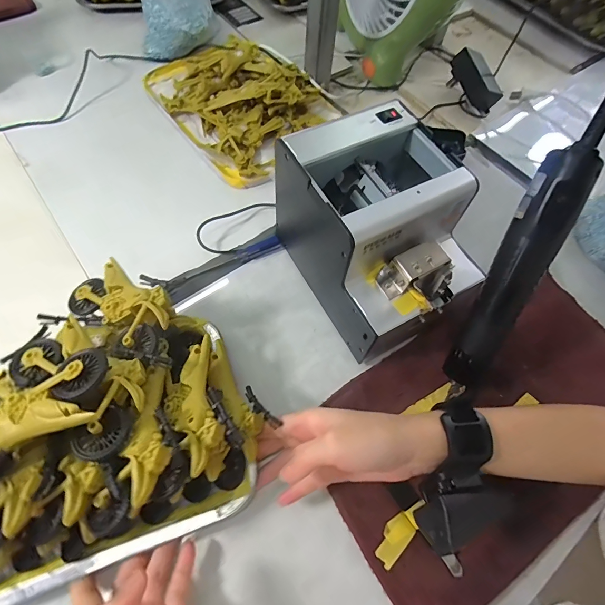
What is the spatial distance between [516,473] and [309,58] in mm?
551

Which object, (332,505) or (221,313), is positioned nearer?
(332,505)

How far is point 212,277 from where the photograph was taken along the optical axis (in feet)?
1.35

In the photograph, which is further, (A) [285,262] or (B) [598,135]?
(A) [285,262]

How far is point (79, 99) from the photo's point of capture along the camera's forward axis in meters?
0.52

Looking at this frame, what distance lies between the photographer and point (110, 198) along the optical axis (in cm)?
45.5

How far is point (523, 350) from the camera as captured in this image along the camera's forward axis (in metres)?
0.38

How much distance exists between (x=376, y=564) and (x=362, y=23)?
69.0cm

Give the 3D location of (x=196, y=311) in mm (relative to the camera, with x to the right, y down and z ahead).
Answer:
(-113, 9, 391)

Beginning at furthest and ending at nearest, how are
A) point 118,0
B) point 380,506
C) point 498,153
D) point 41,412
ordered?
point 118,0 → point 498,153 → point 380,506 → point 41,412

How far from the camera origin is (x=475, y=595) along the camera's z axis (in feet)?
0.94

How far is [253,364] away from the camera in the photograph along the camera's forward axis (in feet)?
1.21

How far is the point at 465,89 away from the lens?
56.2 cm

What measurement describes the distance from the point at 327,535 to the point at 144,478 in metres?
0.16

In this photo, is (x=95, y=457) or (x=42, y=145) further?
(x=42, y=145)

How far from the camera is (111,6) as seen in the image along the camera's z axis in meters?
0.62

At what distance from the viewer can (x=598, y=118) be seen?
0.24 m

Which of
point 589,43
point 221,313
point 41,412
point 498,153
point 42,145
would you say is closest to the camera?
point 41,412

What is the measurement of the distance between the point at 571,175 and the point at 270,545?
14.13 inches

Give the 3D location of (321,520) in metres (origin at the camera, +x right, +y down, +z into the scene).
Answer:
(0.016, 0.184, 0.309)

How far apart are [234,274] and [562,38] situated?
2.543ft

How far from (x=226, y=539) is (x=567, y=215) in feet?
1.19

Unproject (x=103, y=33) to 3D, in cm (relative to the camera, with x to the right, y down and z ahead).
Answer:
(-33.0, -44.7, 60.9)
